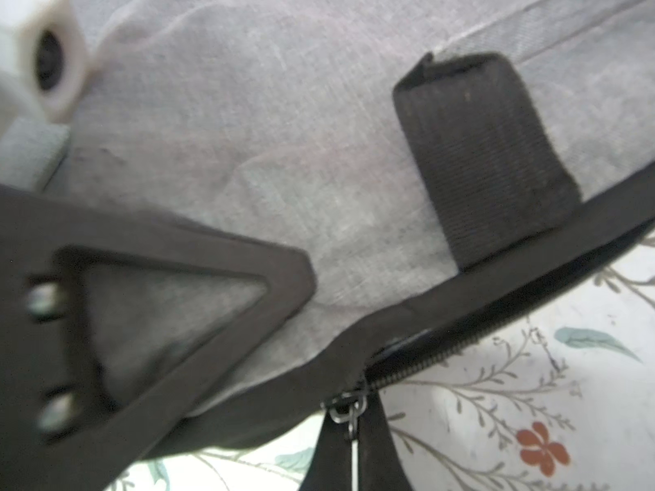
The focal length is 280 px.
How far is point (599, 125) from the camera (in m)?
0.076
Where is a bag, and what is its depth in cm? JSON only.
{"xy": [272, 159], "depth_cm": 7.7}
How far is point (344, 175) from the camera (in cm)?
7.6
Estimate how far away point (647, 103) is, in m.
0.076
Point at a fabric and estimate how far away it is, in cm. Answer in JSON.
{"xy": [234, 123], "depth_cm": 8.0}
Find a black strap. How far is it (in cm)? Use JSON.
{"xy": [504, 193], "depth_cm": 7.9}
